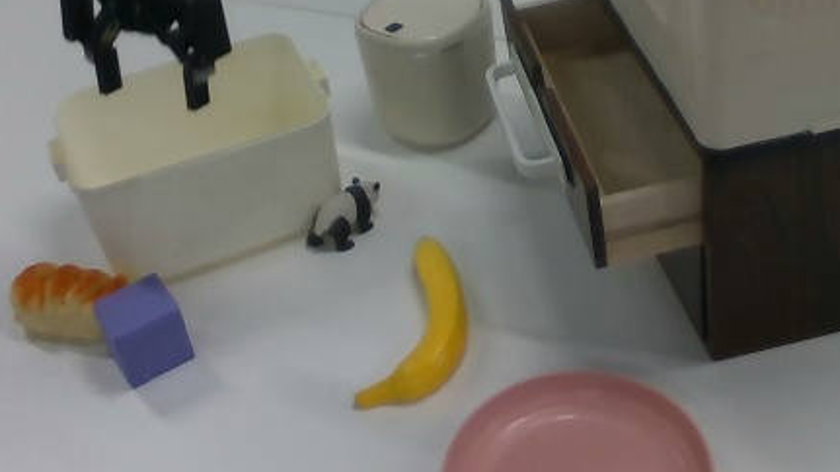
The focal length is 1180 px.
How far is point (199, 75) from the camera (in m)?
0.943
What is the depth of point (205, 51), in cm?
92.2
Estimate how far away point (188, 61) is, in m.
0.934
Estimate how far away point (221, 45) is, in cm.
93.8
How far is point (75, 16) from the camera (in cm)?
97.3
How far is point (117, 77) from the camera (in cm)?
100.3
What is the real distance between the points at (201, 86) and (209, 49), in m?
0.040
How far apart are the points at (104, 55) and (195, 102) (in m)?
0.097
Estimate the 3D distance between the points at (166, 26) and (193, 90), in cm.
5.5
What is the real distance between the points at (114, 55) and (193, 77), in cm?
9.5
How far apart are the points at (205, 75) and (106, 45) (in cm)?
10.1
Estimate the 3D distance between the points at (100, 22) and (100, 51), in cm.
3.6
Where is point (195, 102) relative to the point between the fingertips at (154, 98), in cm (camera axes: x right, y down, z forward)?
4.1, 0.3, -2.9
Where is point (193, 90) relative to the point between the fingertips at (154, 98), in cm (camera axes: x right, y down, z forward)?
4.0, -0.6, -3.4
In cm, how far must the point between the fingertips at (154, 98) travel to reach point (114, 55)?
5.3
